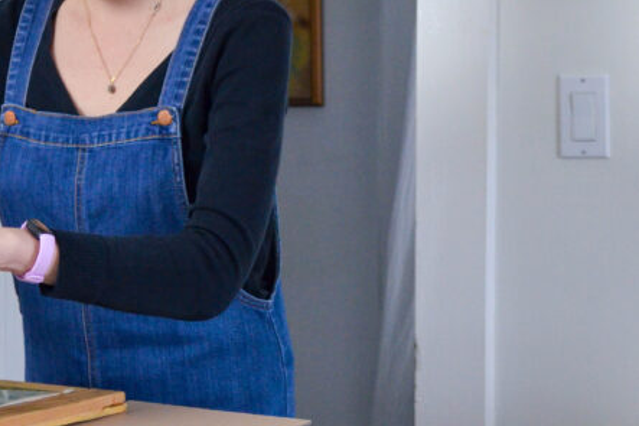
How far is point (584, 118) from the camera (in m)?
2.62
